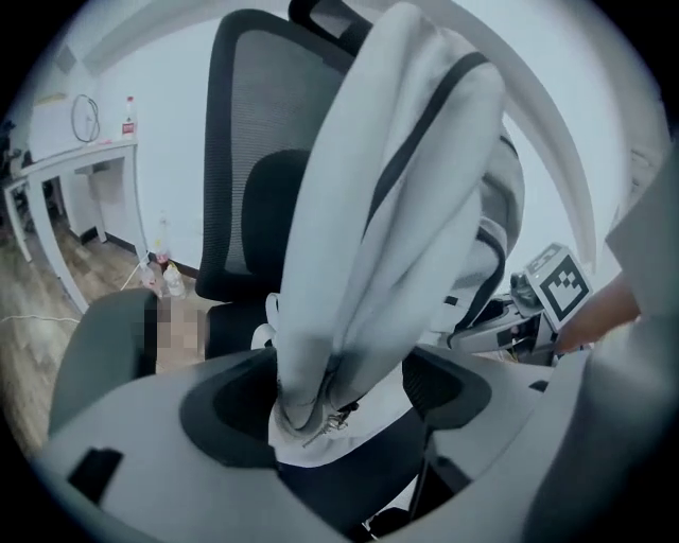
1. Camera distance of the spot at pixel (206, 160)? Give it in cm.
Maybe 16.3 cm.
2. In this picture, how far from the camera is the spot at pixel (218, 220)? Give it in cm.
Approximately 20.8 cm.
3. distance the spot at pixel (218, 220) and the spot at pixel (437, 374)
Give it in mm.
I'd say 310 mm.
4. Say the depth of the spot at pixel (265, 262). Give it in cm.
Depth: 28.5 cm.
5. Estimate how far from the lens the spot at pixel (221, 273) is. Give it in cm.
The spot at pixel (221, 273) sits about 24.4 cm away.
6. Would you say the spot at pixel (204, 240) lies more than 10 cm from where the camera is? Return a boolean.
true
